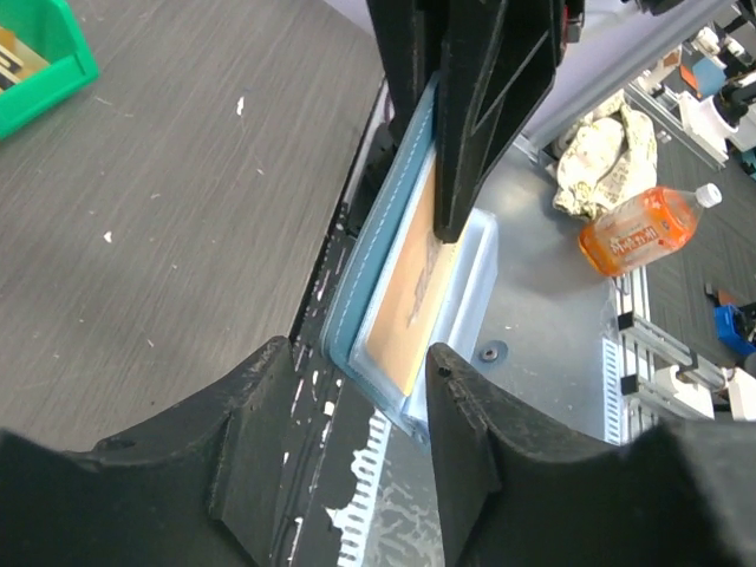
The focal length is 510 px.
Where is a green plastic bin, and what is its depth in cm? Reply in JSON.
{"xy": [43, 89], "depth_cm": 44.0}
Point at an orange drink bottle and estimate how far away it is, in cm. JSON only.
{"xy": [644, 230], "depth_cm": 76.5}
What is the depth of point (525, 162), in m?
0.872
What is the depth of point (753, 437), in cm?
3.4
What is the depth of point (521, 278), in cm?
74.4
